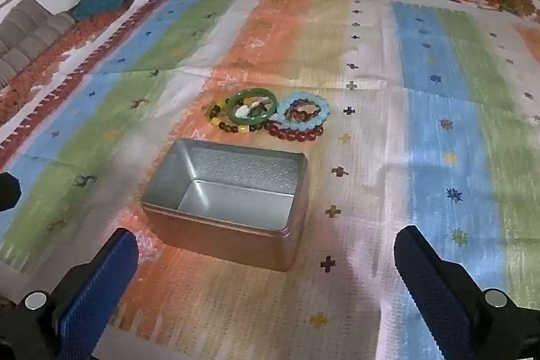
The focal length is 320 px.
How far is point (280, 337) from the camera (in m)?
0.234
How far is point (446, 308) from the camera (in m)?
0.070
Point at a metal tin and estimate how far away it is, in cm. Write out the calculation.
Location: (235, 203)
Endpoints: (214, 256), (234, 145)
Apparent size = sqrt((234 - 214)**2 + (256 - 145)**2) = 113 px
Real size ~ 11.2 cm
Depth = focal length * real size / apparent size = 320 * 11.2 / 113 = 31.7 cm
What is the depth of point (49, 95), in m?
0.552
